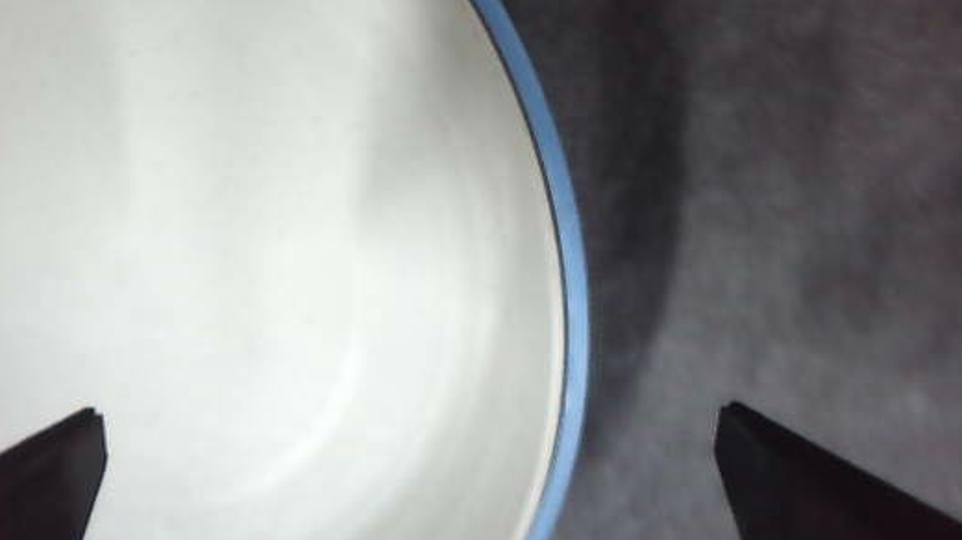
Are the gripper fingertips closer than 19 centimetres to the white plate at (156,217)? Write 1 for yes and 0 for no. 1
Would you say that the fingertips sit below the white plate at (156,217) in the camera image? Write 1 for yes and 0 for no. 1
